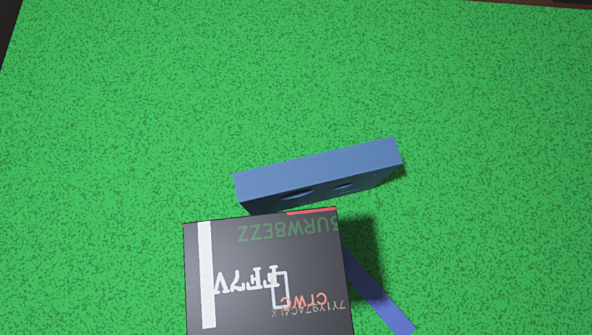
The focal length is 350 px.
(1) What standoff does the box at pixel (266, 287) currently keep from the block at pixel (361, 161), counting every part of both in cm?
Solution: Roughly 3 centimetres.
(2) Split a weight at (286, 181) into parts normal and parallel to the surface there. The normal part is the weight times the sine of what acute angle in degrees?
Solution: Roughly 90 deg.
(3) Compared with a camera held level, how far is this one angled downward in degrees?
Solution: Roughly 76 deg.
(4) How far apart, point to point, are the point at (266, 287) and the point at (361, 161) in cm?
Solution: Roughly 18 centimetres.
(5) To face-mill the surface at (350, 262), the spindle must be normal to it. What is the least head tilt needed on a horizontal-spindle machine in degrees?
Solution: Roughly 90 deg.
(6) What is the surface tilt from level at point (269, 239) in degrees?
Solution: Roughly 0 deg.
